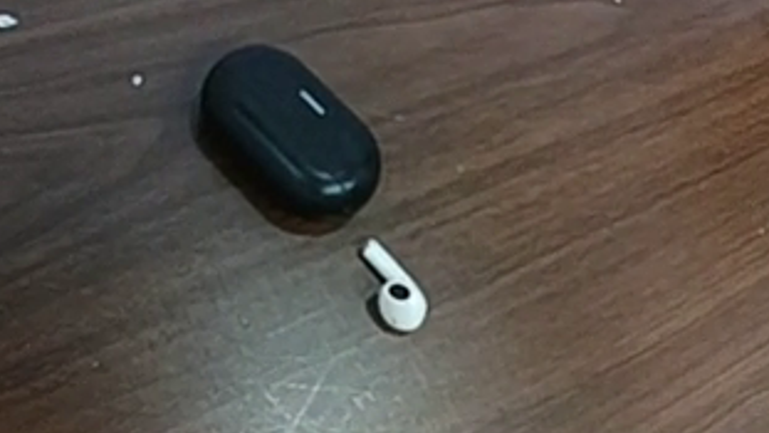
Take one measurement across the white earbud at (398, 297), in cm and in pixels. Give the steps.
Physical span ≈ 2.9 cm
Endpoints: (381, 245), (409, 329)
Apparent span = √((409 − 381)² + (329 − 245)²) = 89 px
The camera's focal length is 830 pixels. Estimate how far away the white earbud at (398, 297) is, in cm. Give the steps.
Distance = focal length × physical span ÷ apparent span = 830 × 2.9 ÷ 89 = 27.0 cm
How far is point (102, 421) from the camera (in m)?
0.223
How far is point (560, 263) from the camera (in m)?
0.293
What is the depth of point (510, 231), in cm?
29.3
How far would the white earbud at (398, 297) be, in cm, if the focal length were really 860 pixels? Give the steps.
Distance = focal length × physical span ÷ apparent span = 860 × 2.9 ÷ 89 = 28.0 cm
